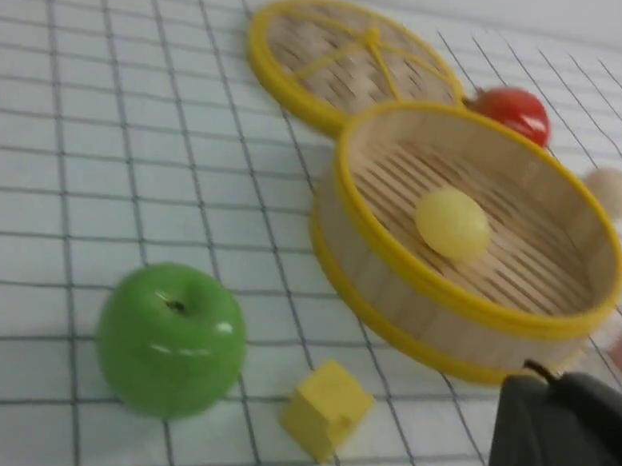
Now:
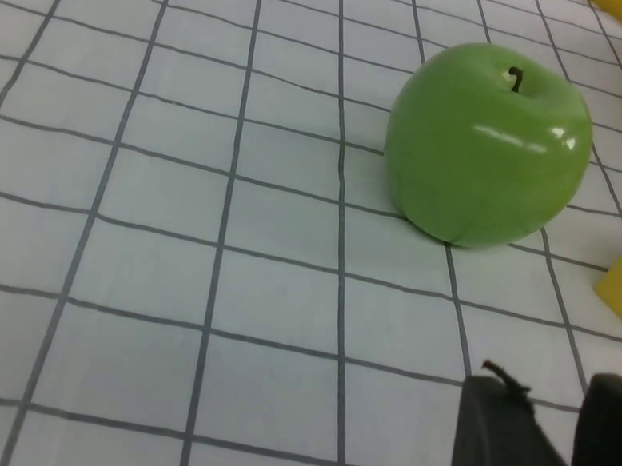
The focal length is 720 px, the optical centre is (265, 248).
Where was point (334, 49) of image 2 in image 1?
[60, 234]
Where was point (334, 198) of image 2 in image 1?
[68, 398]
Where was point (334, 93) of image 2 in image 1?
[62, 282]
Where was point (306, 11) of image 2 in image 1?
[34, 197]
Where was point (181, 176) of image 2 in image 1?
out of view
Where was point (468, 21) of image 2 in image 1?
[177, 166]
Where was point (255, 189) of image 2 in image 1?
[0, 410]
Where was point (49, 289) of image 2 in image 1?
out of view
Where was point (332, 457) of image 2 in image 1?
out of view
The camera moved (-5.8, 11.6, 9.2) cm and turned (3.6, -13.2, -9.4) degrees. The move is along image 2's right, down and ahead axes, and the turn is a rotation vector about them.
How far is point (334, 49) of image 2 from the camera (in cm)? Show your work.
Match in image 1: (60, 234)
Lens distortion: small
Without the rotation = (60, 234) rotated by (-3.6, 13.2, 9.4) degrees = (232, 260)
Disparity in y = 260 - 49 = 211 px
Pixels from centre = 260 - 248 = 12 px
Depth = (focal length * move down - pixels from centre * move ahead) / disparity = (720 * 11.6 - 12 * 9.2) / 211 = (8352 - 110.4) / 211 = 8241.6 / 211 = 39.1 cm
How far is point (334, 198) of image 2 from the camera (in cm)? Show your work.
Match in image 1: (68, 398)
Lens distortion: small
Without the rotation = (68, 398) rotated by (-3.6, 13.2, 9.4) degrees = (212, 419)
Disparity in y = 419 - 198 = 221 px
Pixels from centre = 419 - 248 = 171 px
Depth = (focal length * move down - pixels from centre * move ahead) / disparity = (720 * 11.6 - 171 * 9.2) / 221 = (8352 - 1573.2) / 221 = 6778.8 / 221 = 30.7 cm
